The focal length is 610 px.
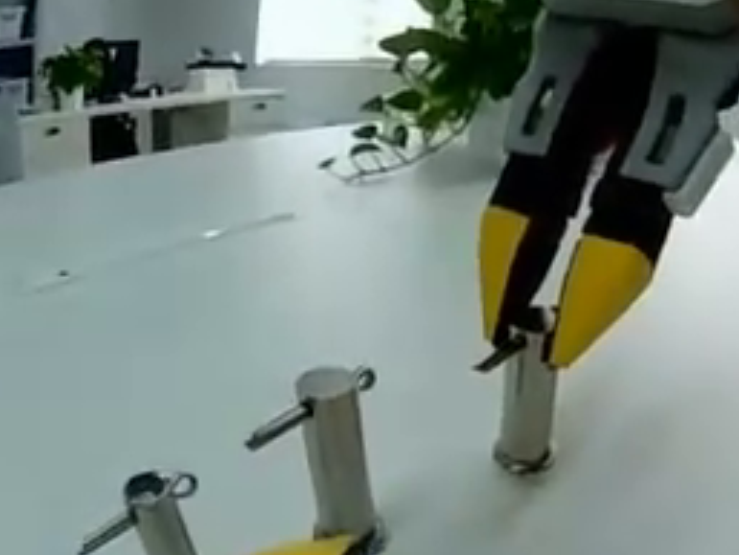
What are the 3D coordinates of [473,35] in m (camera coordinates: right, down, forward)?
(0.132, -0.348, 0.825)

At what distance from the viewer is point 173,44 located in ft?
16.706

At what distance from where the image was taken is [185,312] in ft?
1.322

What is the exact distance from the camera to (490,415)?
27.6cm

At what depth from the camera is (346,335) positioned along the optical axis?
36.8 cm

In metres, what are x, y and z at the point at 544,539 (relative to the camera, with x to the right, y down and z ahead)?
(0.057, 0.094, 0.196)

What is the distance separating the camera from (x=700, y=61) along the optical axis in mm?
173

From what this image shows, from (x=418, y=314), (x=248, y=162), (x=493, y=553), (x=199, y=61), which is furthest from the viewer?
(x=199, y=61)

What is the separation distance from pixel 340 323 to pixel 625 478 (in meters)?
0.206

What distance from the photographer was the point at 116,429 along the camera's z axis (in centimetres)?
27.3

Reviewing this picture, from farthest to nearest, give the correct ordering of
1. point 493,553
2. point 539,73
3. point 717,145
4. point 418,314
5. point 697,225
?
point 697,225
point 418,314
point 539,73
point 493,553
point 717,145

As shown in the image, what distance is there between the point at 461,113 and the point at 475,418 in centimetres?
63.7

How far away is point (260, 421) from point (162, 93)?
3.647m

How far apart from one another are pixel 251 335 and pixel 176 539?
0.231 metres

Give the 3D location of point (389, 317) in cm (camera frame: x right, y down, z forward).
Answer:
(1.3, 2.5, 38.9)

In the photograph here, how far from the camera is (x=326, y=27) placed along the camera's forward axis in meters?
3.684

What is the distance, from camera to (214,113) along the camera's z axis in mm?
3289

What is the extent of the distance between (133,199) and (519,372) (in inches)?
25.63

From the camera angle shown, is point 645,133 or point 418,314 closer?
point 645,133

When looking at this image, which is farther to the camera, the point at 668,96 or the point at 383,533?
the point at 383,533

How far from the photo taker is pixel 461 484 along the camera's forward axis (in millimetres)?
231

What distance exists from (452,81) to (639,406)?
657 millimetres

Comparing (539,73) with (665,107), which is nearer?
(665,107)
